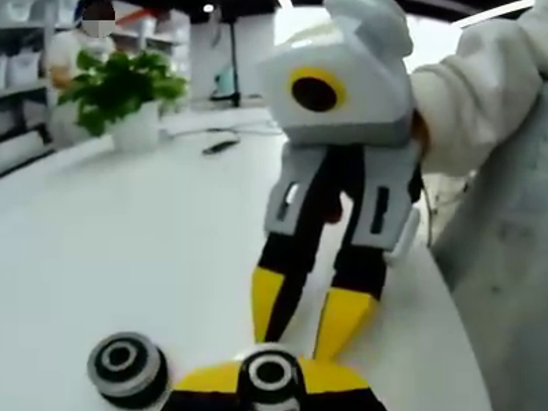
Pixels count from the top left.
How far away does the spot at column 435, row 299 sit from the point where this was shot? ~176 millimeters
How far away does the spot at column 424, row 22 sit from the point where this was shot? ~3942 millimeters
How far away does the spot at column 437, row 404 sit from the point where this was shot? ~101 millimeters
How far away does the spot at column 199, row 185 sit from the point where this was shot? ~406 millimeters
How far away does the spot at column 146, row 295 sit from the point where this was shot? ~188 millimeters
